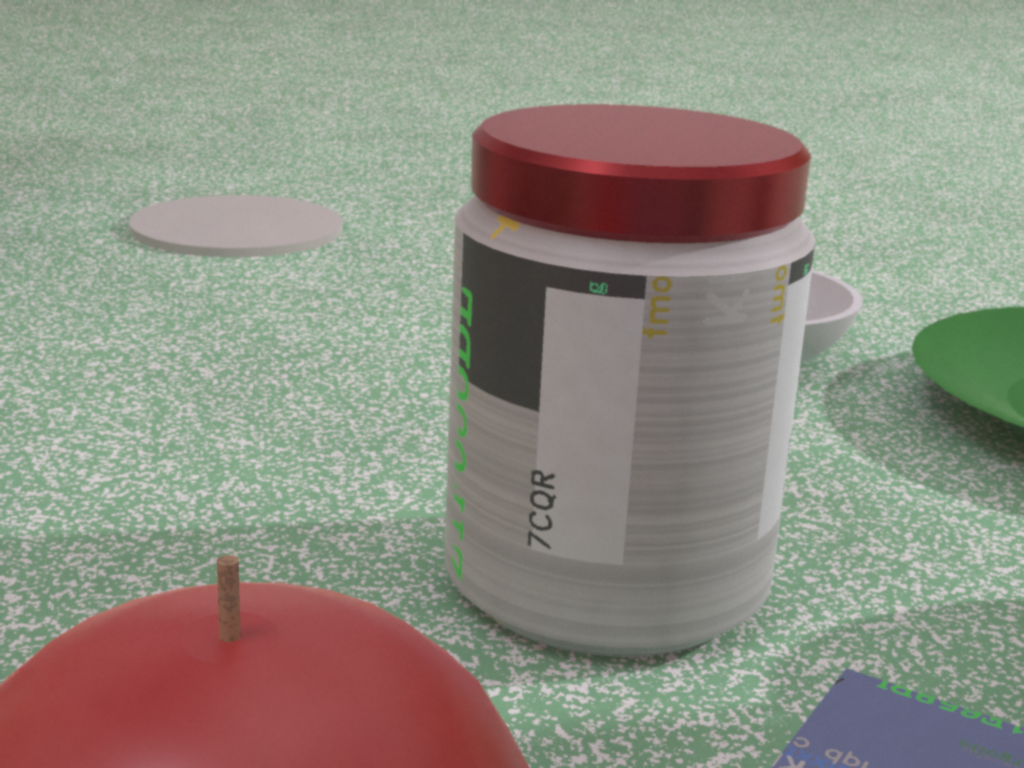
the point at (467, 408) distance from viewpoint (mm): 296
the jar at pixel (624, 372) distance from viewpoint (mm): 271
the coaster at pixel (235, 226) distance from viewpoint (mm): 603
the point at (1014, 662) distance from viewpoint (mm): 306
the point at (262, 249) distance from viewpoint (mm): 575
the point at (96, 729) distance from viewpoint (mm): 152
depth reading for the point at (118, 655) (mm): 162
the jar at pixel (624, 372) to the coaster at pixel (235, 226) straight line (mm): 367
